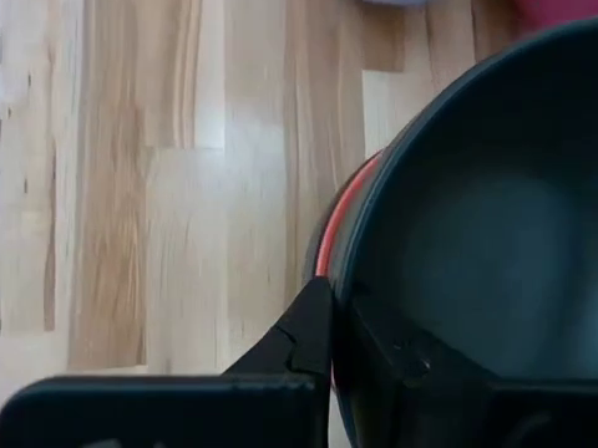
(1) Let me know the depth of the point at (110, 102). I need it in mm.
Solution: About 222 mm
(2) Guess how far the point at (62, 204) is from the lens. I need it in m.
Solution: About 0.212 m
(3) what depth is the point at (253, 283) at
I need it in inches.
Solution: About 9.3 in
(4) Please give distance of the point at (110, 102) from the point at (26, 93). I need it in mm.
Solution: About 40 mm
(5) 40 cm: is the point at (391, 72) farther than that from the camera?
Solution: Nope
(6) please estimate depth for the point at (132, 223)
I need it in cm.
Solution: About 22.0 cm
